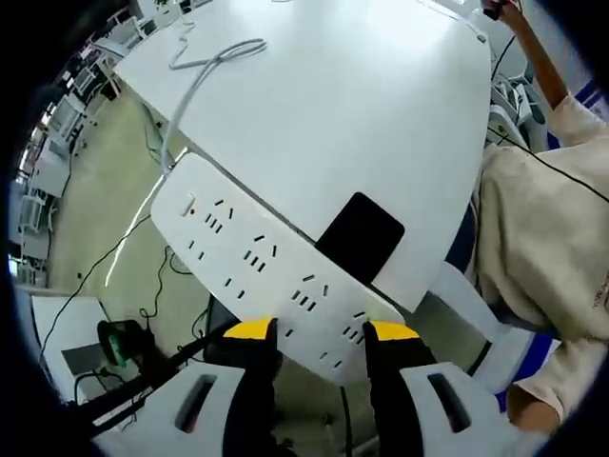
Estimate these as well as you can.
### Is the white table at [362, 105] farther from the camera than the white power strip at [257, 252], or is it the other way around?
the white table

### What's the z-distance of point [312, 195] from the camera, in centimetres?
14.8 cm

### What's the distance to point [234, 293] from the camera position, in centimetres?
12.4 cm

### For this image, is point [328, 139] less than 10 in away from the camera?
yes

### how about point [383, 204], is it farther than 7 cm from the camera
yes

